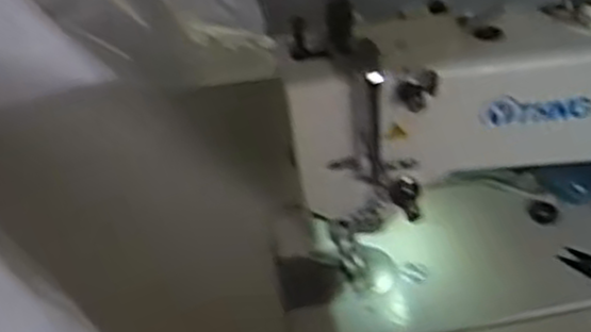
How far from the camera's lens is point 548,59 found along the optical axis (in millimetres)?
589

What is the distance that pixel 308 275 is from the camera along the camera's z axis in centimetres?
75.6

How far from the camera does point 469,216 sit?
0.781m

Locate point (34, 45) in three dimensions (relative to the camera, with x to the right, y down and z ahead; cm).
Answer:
(-31.0, -14.3, 107.1)

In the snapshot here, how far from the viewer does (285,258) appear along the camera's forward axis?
77.5 centimetres

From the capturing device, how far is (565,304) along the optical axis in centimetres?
69.0

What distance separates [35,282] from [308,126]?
216 mm

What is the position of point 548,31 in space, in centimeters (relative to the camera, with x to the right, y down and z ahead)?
(18.9, -10.0, 61.3)

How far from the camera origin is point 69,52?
3.574 feet

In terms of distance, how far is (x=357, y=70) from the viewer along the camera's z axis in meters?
0.585

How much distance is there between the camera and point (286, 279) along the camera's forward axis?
765 millimetres

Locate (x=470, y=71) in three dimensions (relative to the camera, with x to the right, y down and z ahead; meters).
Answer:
(0.126, -0.068, 0.596)

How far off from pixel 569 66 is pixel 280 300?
0.312 m

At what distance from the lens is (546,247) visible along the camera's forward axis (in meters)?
0.753
